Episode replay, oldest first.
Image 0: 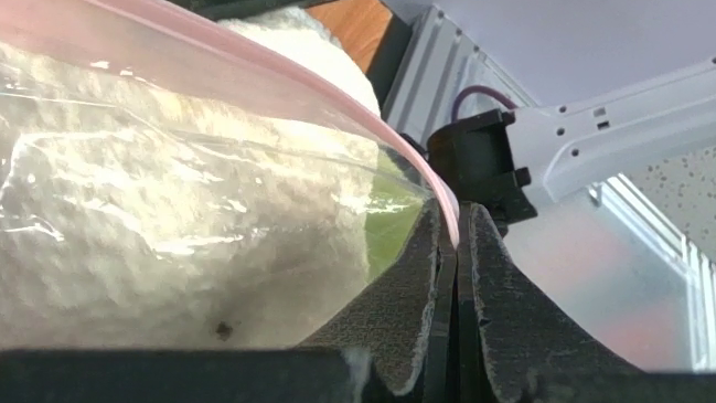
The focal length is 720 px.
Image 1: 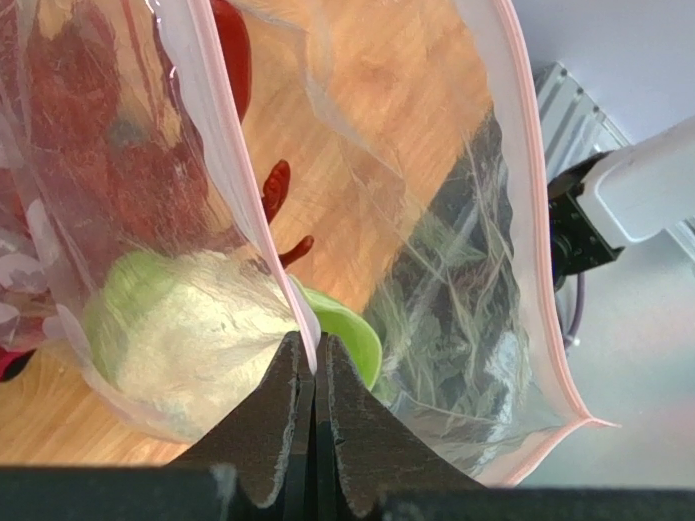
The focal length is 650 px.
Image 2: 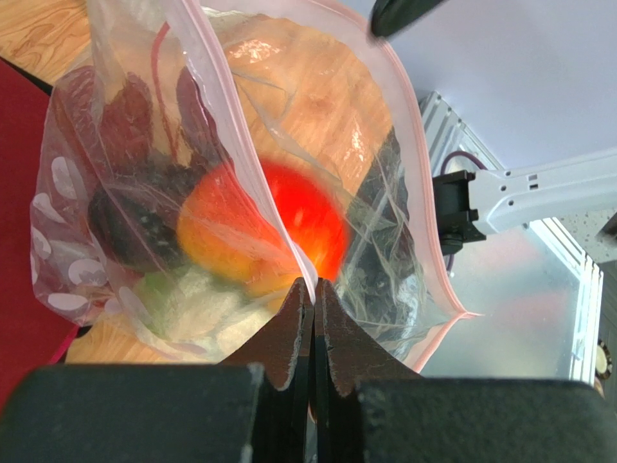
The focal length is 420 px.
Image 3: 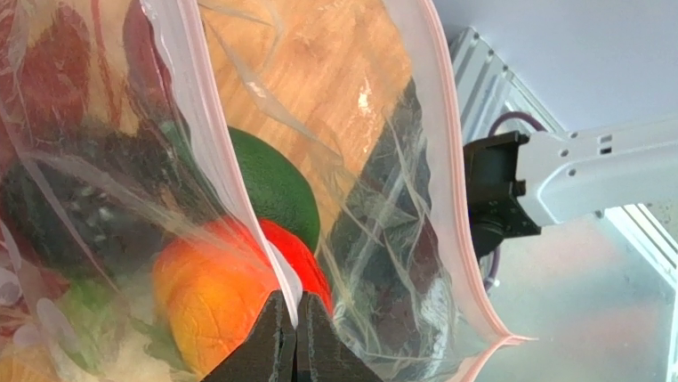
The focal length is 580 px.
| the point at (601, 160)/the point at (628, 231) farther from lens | the point at (628, 231) |
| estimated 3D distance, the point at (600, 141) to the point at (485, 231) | 110 mm |
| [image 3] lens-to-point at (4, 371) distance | 344 mm |
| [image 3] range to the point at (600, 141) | 442 mm |
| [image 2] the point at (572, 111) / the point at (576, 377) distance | 478 mm |
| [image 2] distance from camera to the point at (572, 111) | 670 mm |
